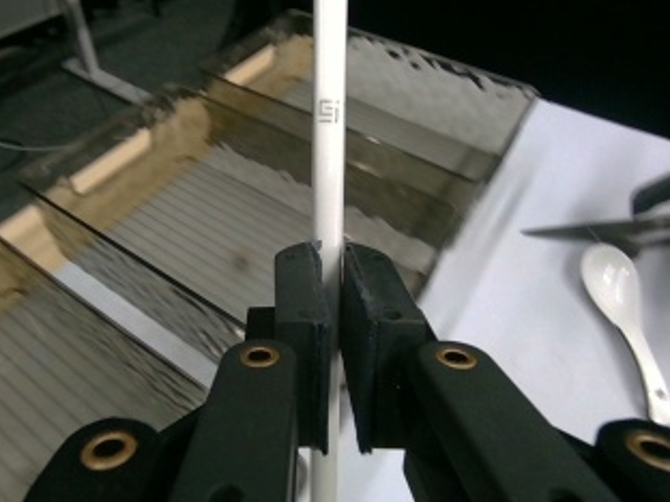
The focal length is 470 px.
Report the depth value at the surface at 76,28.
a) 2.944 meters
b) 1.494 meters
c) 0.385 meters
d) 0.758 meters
b
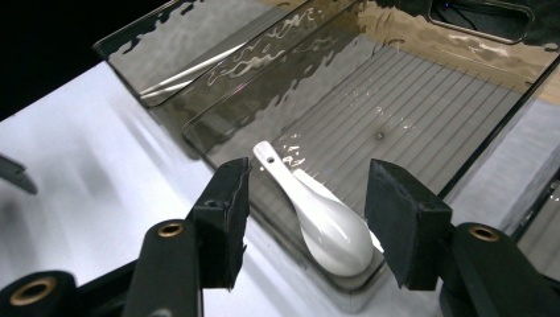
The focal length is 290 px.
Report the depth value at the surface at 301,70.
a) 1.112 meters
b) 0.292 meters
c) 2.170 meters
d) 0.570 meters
b
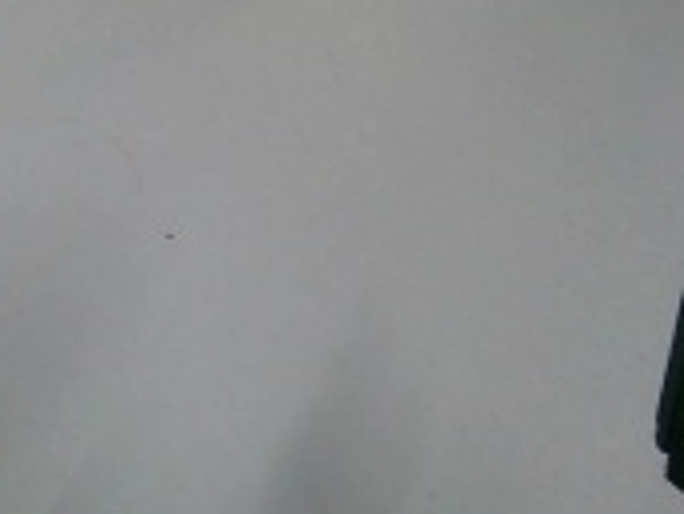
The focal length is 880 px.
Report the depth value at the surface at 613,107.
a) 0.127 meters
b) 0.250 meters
b
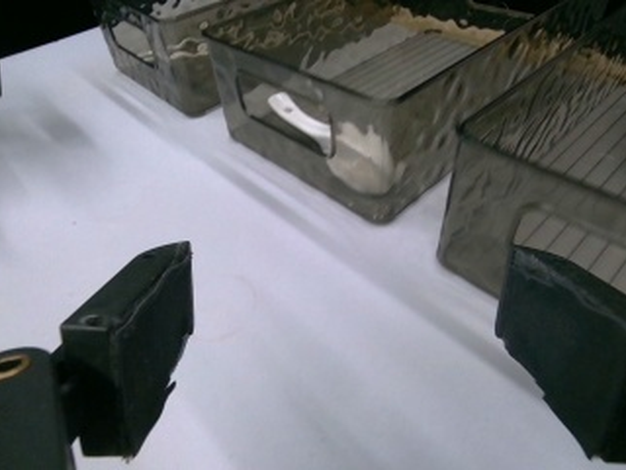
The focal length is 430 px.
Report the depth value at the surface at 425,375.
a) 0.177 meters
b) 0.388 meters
a
